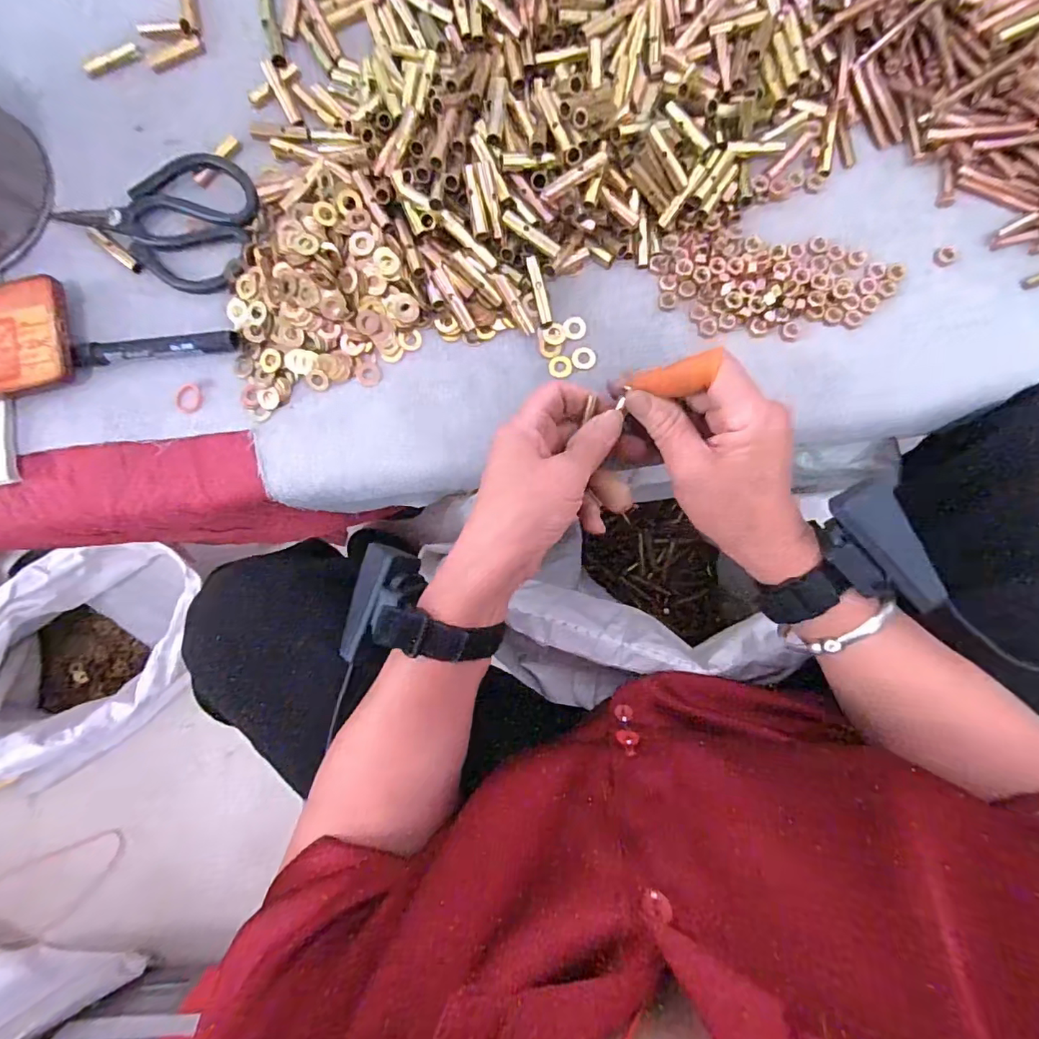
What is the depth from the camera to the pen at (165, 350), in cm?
36.7
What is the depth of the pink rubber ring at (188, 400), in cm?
37.7
